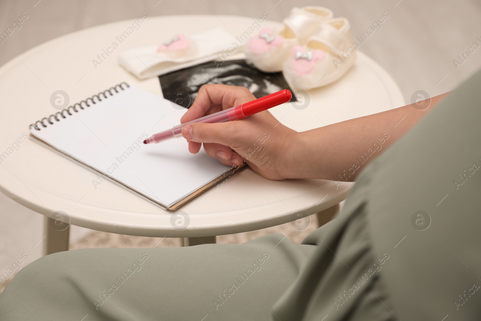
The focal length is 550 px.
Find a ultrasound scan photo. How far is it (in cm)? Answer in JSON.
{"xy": [219, 74], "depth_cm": 64.1}
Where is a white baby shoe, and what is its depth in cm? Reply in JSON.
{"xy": [284, 38], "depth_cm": 65.5}
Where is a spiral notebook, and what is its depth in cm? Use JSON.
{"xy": [123, 146], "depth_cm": 52.4}
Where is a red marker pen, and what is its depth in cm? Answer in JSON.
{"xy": [227, 115], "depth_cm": 50.0}
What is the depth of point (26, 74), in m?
0.64
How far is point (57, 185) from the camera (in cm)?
49.2
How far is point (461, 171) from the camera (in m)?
0.28
